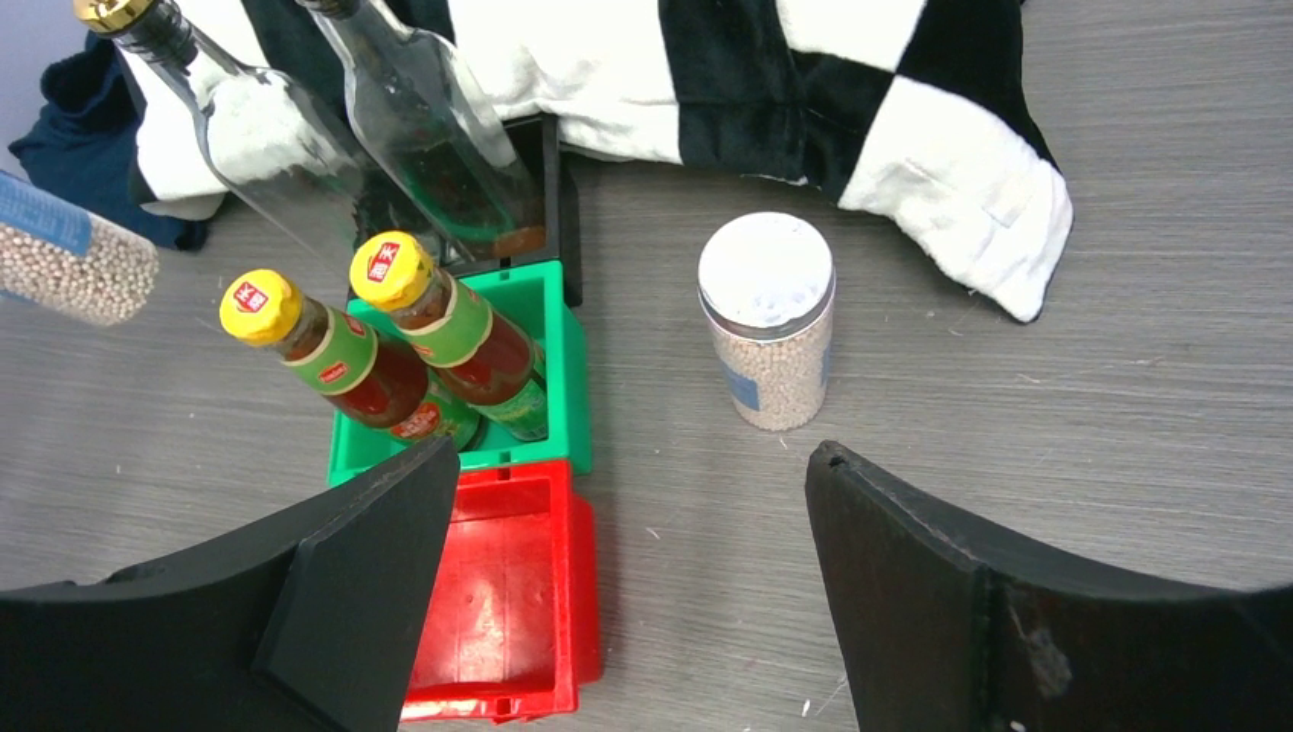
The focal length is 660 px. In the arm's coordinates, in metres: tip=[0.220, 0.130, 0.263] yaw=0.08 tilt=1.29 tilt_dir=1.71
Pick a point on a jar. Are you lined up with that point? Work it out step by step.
Jar: at (766, 273)
Spot straight below the gripper: (736, 578)
Error right in the picture ≈ 0.034 m
Error up in the picture ≈ 0.105 m
Picture right, in the arm's axes = (cos(yaw), sin(yaw)) = (cos(0.08), sin(0.08)) = (0.997, 0.080)
Picture up, in the arm's axes = (-sin(yaw), cos(yaw)) = (-0.080, 0.997)
Move = error right * picture right + error up * picture up = 0.034 * (0.997, 0.080) + 0.105 * (-0.080, 0.997) = (0.025, 0.107) m
Target = tip + move = (0.220, 0.130) + (0.025, 0.107) = (0.245, 0.237) m
Length of the move = sqrt(0.025^2 + 0.107^2) = 0.110 m
Lined up (within 0.02 m)? 0.110 >= 0.02, so no
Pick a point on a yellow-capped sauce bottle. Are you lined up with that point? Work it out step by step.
Yellow-capped sauce bottle: at (357, 365)
Spot straight below the gripper: (736, 578)
Error right in the picture ≈ -0.164 m
Error up in the picture ≈ 0.089 m
Picture right, in the arm's axes = (cos(yaw), sin(yaw)) = (cos(0.08), sin(0.08)) = (0.997, 0.080)
Picture up, in the arm's axes = (-sin(yaw), cos(yaw)) = (-0.080, 0.997)
Move = error right * picture right + error up * picture up = -0.164 * (0.997, 0.080) + 0.089 * (-0.080, 0.997) = (-0.171, 0.076) m
Target = tip + move = (0.220, 0.130) + (-0.171, 0.076) = (0.049, 0.206) m
Length of the move = sqrt((-0.171)^2 + 0.076^2) = 0.187 m
Lined up (within 0.02 m)? 0.187 >= 0.02, so no
